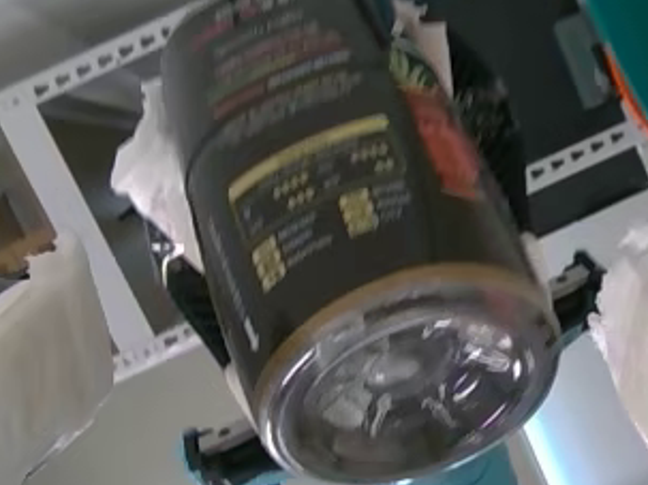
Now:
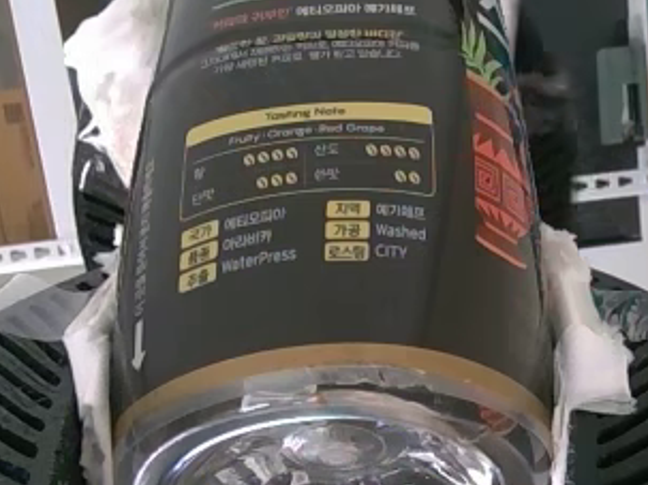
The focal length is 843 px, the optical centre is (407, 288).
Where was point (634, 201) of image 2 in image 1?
[633, 152]
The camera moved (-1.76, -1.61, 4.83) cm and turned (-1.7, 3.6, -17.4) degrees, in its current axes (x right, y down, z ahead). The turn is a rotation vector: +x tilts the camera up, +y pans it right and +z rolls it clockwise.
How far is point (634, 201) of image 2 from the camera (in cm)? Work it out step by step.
Same point in image 1: (633, 152)
Lens distortion: small
Corrected for the turn = (633, 152) rotated by (1.7, -3.6, 17.4) degrees = (612, 194)
Disparity in x = 612 − 634 = -22 px
Pixels from centre = 612 − 407 = 205 px
Depth = (focal length × move right − pixels from centre × move ahead) / disparity = (843 × (-1.76) − 205 × 4.83) / (-22) = (-1483.68 − 990.15) / (-22) = -2473.83 / (-22) = 112.4 cm
